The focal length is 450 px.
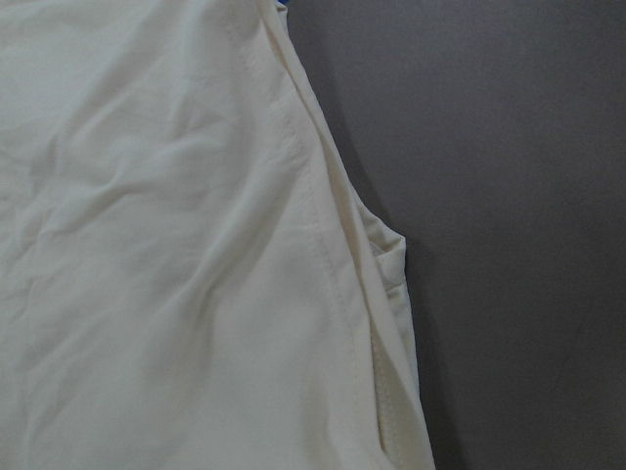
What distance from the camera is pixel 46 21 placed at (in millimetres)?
302

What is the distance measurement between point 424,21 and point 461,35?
2.1 centimetres

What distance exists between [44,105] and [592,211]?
31.6cm

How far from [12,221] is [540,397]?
0.324m

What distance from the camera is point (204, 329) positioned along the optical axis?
244 mm

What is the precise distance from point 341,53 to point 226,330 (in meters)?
0.162

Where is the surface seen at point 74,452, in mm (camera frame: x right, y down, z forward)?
(-141, 129, 265)

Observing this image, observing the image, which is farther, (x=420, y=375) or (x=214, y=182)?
(x=214, y=182)

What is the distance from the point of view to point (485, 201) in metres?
0.218

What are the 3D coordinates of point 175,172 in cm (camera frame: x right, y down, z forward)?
(-7.8, -3.4, 25.5)

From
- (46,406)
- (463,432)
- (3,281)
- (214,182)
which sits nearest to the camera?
(463,432)

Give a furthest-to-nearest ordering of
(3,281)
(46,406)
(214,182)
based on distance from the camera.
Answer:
(3,281) → (46,406) → (214,182)

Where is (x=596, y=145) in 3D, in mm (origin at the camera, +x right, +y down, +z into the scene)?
(128, -40, 206)

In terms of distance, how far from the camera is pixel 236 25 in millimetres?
256

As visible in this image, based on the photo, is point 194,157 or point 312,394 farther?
point 194,157

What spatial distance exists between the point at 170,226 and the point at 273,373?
0.099 m

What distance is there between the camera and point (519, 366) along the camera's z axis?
208 millimetres

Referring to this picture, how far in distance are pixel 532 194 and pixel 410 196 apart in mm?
56

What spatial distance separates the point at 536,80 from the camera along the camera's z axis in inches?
8.50

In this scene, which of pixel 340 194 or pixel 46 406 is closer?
pixel 340 194

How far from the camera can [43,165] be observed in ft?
0.929

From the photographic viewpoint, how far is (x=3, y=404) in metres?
0.289

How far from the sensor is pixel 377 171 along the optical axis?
0.236 m
